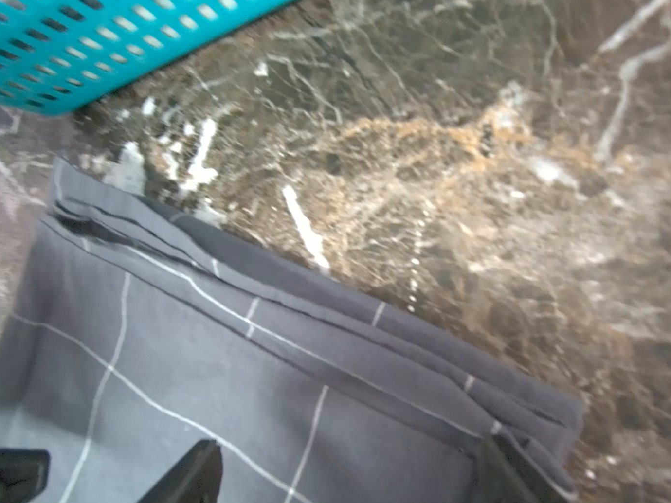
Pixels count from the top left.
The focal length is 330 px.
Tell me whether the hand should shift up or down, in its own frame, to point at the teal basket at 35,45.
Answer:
Up.
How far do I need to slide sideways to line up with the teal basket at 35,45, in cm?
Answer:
13.7 cm left.
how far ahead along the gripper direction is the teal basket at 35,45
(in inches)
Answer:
4.2 in.
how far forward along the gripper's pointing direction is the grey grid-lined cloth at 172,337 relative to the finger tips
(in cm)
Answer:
5.6 cm.
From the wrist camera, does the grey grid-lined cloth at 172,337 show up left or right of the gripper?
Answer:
Left.
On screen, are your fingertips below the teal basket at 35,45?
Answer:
Yes.
